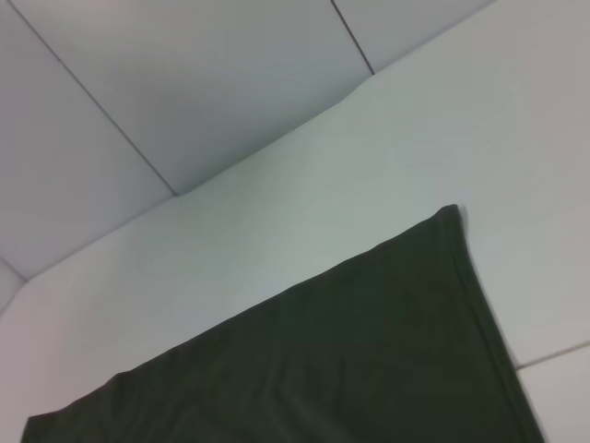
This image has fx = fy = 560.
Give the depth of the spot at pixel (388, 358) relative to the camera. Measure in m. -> about 0.396 meters
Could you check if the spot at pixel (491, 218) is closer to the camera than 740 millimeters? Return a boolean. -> true
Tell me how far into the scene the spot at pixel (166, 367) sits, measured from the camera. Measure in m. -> about 0.564 meters
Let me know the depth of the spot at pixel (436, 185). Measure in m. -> about 0.527 meters
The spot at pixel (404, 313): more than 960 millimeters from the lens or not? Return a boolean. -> false
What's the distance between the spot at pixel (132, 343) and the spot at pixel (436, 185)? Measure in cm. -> about 38.9 centimeters
